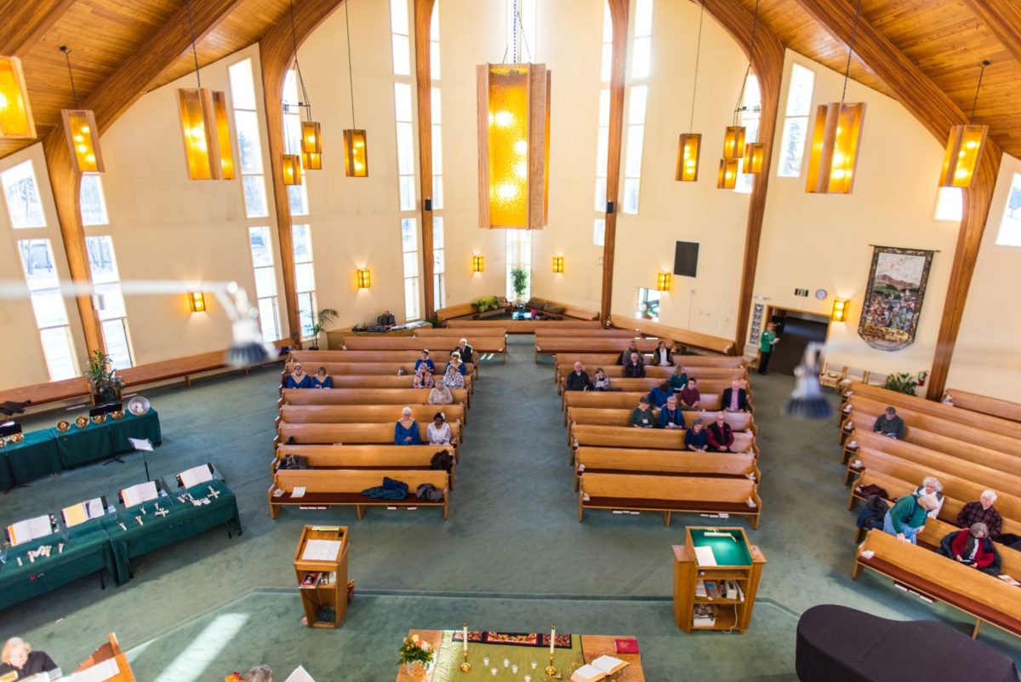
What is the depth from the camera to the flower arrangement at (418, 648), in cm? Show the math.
Edges: (398, 651), (434, 651)
Real size across the view ≈ 27.6 cm
Size in the image = 434 - 398 = 36 px
Focal length ≈ 580 px
Depth = focal length * real size / size in the image = 580 * 27.6 / 36 = 444.7 cm
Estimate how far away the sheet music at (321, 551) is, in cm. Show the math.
Edges: (303, 549), (340, 550)
Real size across the view ≈ 35.1 cm
Size in the image = sqrt((340 - 303)^2 + (550 - 549)^2) = 37 px
Depth = focal length * real size / size in the image = 580 * 35.1 / 37 = 550.2 cm
